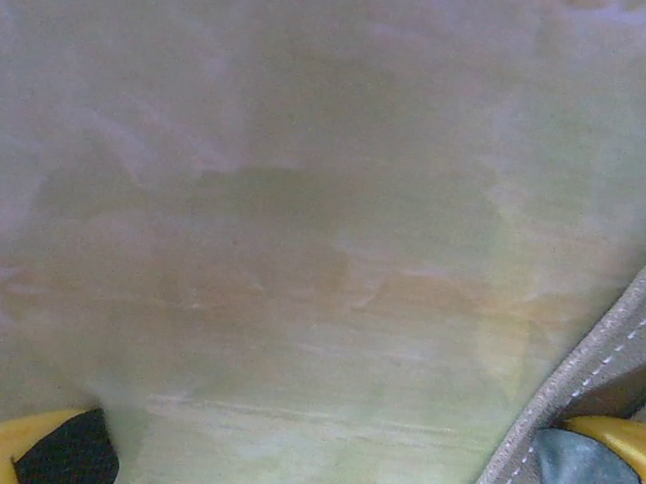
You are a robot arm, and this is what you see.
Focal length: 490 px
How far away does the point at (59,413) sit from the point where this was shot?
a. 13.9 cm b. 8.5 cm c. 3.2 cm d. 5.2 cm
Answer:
b.
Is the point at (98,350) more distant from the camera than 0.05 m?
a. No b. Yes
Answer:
b.
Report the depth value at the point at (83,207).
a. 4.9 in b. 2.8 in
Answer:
b.
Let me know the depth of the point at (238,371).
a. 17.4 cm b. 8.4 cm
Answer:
b.
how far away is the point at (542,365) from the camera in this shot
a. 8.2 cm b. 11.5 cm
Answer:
a.
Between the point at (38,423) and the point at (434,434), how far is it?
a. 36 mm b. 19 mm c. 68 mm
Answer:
c.
